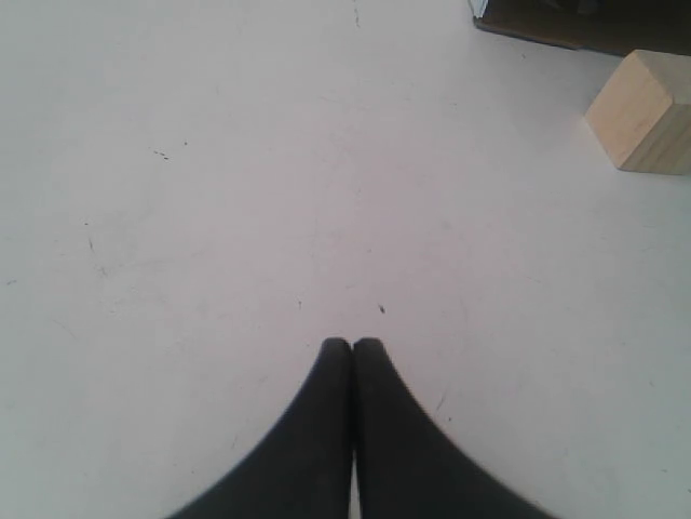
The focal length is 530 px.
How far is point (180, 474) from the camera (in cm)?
20.5
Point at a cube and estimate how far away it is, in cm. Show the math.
Position in the image: (646, 110)
Edge pixels: (638, 51), (638, 171)
Apparent size = 171 - 51 = 120 px
True size ≈ 9.4 cm
Depth = focal length · true size / apparent size = 530 · 9.4 / 120 = 41.5 cm
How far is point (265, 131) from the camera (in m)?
0.365
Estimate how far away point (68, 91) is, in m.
0.349
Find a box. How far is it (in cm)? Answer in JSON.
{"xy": [563, 27], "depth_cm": 53.7}
